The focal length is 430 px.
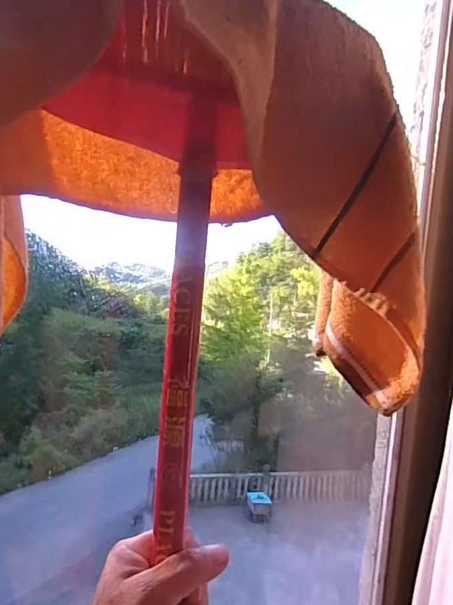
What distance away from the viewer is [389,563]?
0.579 m

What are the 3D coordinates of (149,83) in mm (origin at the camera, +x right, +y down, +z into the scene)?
(-48, -134, 268)

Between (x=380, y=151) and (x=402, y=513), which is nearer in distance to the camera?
(x=380, y=151)

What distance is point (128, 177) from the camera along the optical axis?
33.5 centimetres

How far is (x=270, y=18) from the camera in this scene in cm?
27.8

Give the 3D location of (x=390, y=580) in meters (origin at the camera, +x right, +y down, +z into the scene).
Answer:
(0.212, 0.365, 0.575)

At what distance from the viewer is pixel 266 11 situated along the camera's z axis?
0.278m

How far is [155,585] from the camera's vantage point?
237 mm

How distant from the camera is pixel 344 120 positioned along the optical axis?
12.41 inches

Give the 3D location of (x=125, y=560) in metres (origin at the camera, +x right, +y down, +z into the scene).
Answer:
(-0.065, 0.164, 0.262)

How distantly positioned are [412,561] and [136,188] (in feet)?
1.813

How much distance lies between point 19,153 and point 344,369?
11.07 inches

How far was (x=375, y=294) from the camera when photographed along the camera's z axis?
30.4cm

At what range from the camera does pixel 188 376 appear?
0.274 meters

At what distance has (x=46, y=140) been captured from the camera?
30.3 centimetres

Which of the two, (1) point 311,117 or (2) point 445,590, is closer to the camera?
(1) point 311,117

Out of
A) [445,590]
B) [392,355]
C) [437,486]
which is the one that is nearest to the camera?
[392,355]

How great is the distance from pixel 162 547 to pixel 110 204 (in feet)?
0.798

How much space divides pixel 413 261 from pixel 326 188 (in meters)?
0.077

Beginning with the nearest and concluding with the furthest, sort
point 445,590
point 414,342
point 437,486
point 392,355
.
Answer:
point 414,342, point 392,355, point 445,590, point 437,486

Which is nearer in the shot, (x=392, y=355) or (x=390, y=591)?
(x=392, y=355)

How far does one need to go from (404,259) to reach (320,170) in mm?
83

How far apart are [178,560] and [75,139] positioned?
30.0 centimetres
